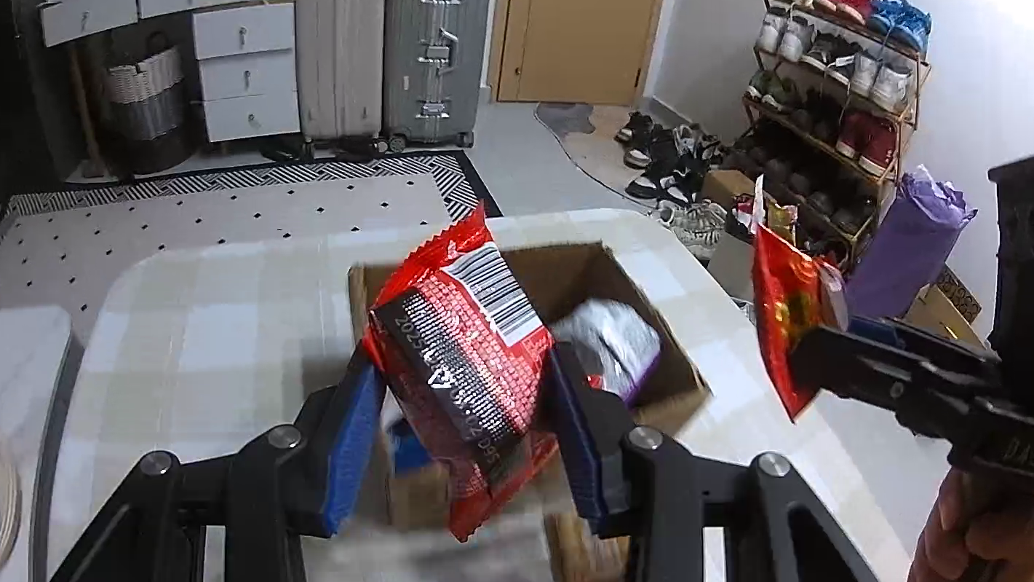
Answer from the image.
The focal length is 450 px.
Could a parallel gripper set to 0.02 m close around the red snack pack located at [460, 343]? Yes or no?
No.
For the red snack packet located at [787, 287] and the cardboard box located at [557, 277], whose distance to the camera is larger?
The cardboard box.
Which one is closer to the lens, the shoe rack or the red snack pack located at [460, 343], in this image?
The red snack pack.
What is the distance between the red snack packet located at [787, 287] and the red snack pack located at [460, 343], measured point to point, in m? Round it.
0.10 m.
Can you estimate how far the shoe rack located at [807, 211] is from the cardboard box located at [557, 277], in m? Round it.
1.46 m.
